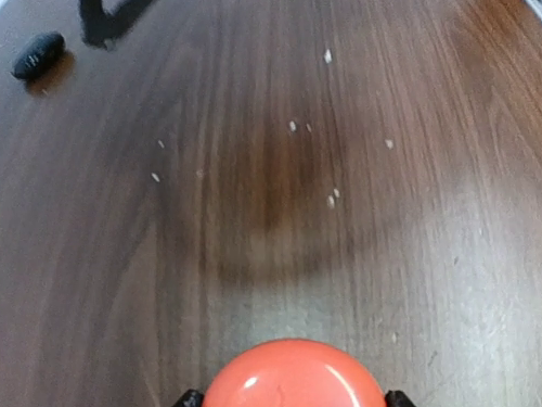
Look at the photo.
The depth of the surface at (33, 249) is 17 cm.
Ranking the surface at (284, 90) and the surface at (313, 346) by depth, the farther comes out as the surface at (284, 90).
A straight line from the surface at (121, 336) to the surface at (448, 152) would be 17 cm long.
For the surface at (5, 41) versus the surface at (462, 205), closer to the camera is the surface at (462, 205).
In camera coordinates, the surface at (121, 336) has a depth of 14 cm.
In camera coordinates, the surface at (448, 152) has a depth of 16 cm.
